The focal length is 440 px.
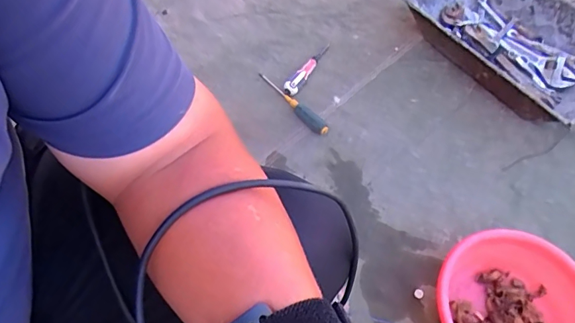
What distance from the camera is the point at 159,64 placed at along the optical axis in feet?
0.82

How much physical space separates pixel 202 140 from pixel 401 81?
0.89 metres

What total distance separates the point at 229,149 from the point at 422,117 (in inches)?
31.46

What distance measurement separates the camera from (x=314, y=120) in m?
1.00

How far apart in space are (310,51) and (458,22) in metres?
0.38

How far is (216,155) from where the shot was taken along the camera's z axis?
27.6 cm

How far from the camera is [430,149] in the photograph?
950mm

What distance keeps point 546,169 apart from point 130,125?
3.018 ft

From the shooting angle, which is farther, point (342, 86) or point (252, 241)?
point (342, 86)

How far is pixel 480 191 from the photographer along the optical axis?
88.2cm

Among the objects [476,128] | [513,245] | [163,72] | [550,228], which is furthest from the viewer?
[476,128]

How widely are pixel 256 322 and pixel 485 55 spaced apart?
1.02m

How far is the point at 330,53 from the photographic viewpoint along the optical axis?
114.8 cm

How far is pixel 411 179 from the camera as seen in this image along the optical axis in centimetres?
91.2

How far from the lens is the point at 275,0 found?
4.160ft

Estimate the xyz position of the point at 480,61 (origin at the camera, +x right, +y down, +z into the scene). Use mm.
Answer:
(441, -229, 1001)

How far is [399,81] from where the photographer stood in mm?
1084

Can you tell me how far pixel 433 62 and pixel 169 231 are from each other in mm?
1007

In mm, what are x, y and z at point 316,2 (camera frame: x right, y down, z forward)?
(83, -457, 1262)

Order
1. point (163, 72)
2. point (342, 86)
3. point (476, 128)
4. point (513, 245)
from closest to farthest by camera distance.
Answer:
point (163, 72)
point (513, 245)
point (476, 128)
point (342, 86)

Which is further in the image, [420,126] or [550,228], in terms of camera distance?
[420,126]

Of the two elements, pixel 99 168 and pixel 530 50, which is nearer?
pixel 99 168

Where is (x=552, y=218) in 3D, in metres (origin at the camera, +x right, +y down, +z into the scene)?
(0.518, 0.111, 0.855)
